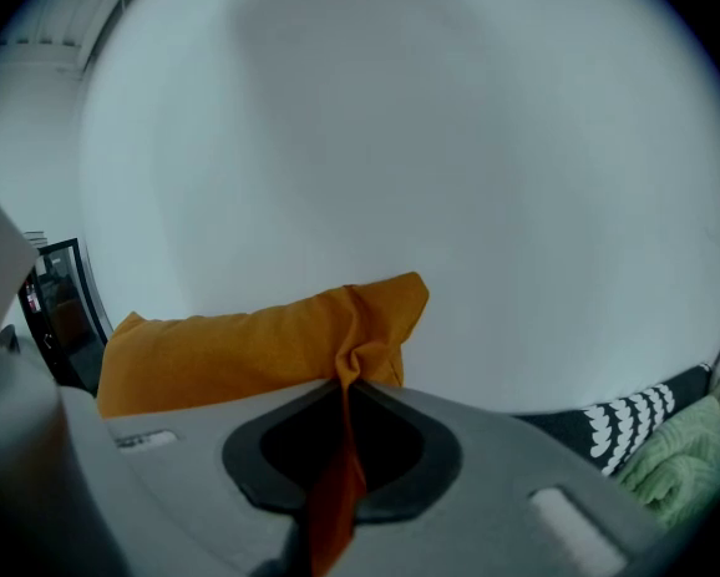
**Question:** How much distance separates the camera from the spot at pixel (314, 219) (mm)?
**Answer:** About 150 mm

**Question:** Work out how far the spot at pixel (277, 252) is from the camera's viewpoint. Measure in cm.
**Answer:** About 16.6 cm

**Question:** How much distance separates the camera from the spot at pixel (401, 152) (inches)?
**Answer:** About 4.8 in

